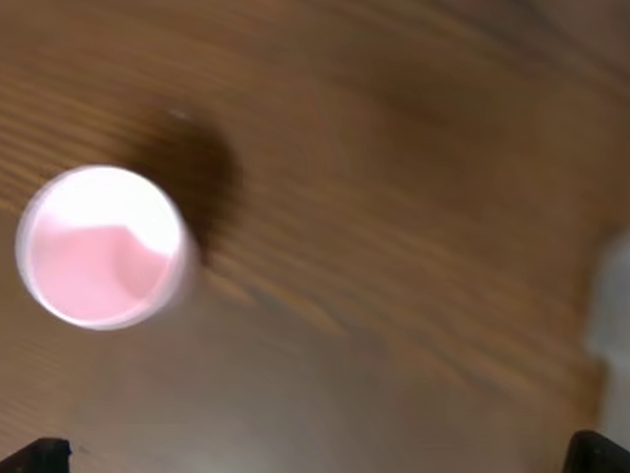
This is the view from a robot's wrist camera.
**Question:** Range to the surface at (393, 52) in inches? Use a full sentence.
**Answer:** Relative to the camera, the surface at (393, 52) sits at a depth of 14.9 in.

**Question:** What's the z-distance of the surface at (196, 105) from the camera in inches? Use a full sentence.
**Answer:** The distance from the camera to the surface at (196, 105) is 14.9 in.

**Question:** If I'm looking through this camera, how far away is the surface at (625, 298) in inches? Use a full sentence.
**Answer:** Seen from the camera, the surface at (625, 298) lies at a depth of 13.8 in.

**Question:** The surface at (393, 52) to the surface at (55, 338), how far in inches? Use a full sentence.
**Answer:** Measured point to point, the surface at (393, 52) and the surface at (55, 338) are 10.9 in apart.

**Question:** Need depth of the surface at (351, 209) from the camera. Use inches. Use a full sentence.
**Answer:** As far as I can tell, the surface at (351, 209) is 14.4 in from the camera.

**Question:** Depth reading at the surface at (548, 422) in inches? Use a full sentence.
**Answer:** The surface at (548, 422) has a depth from the camera of 13.5 in.

